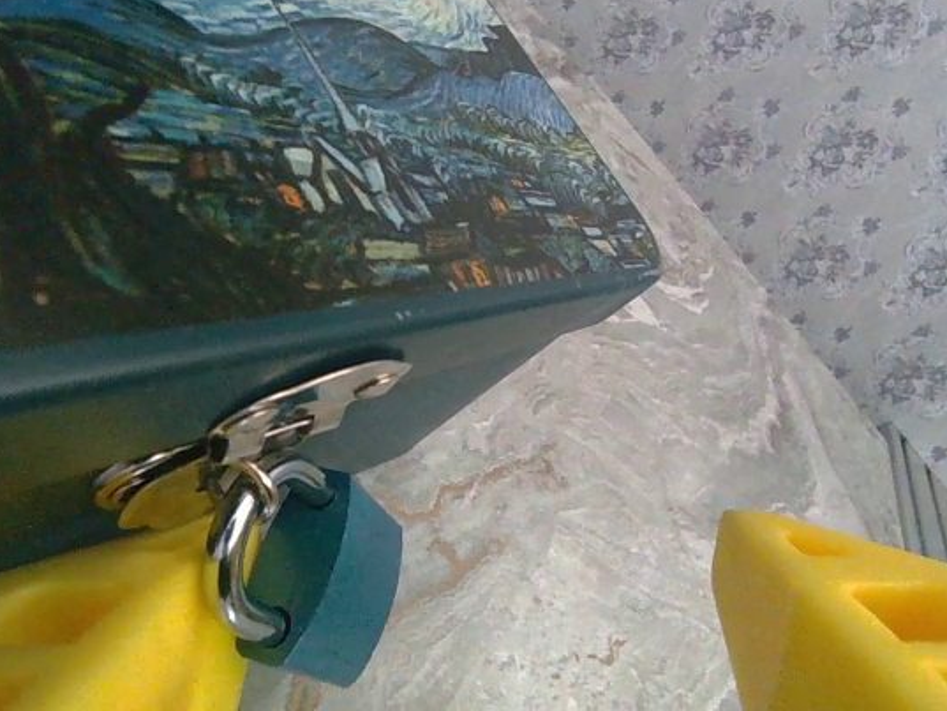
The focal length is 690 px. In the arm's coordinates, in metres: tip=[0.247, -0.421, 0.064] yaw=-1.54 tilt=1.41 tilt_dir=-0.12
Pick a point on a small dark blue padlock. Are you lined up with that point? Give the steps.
Small dark blue padlock: pixel (311, 614)
Where the gripper would land if it went straight down: (294, 664)
Gap right in the picture ~ -0.016 m, after correcting for the viewing angle (in raw pixels, the point is right of the landing spot)
Gap up in the picture ~ -0.010 m, after correcting for the viewing angle (in raw pixels, the point is above the landing spot)
Picture right, in the arm's axes = (cos(yaw), sin(yaw)) = (cos(-1.54), sin(-1.54)) = (0.031, -1.000)
Picture up, in the arm's axes = (-sin(yaw), cos(yaw)) = (1.000, 0.031)
Move = gap right * picture right + gap up * picture up = -0.016 * (0.031, -1.000) + (-0.010) * (1.000, 0.031) = (-0.010, 0.016) m
New position = tip + move = (0.247, -0.421) + (-0.010, 0.016) = (0.237, -0.405) m
Length of the move = sqrt((-0.010)**2 + 0.016**2) = 0.019 m
Lined up (within 0.02 m)? 0.019 < 0.02, so yes
